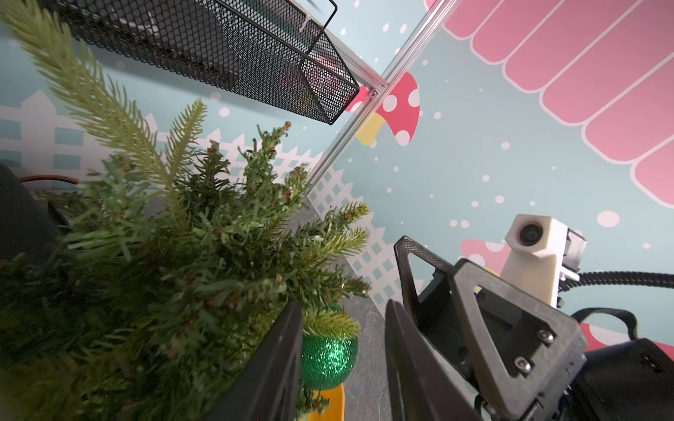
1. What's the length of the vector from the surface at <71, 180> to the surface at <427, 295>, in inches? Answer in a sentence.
It comes to 23.0 inches.
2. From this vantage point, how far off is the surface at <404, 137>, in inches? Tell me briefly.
Roughly 27.6 inches.
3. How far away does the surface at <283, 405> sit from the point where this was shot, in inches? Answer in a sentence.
It's 3.1 inches away.
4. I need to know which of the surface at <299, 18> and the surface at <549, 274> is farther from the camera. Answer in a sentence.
The surface at <299, 18> is the more distant one.
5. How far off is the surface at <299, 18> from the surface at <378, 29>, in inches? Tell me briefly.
Somewhere around 9.7 inches.
